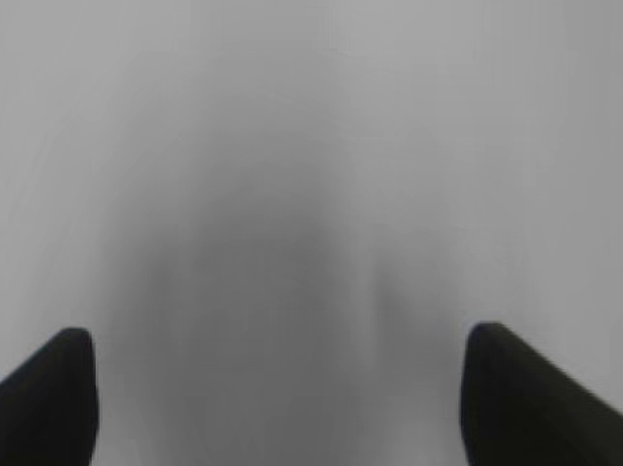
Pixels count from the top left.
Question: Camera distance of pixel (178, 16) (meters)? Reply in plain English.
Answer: Pixel (178, 16) appears at a camera distance of 0.265 m.

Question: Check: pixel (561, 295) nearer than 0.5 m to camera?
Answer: yes

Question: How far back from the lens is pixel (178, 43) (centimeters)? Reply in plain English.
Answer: From the viewpoint of this photo, pixel (178, 43) is 26.2 cm away.

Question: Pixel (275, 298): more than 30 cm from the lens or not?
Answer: no

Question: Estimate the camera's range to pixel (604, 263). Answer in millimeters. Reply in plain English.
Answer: The camera sees pixel (604, 263) at a depth of 219 mm.

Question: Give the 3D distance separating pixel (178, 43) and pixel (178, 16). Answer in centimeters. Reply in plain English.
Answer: The straight-line distance between pixel (178, 43) and pixel (178, 16) is 1.3 cm.

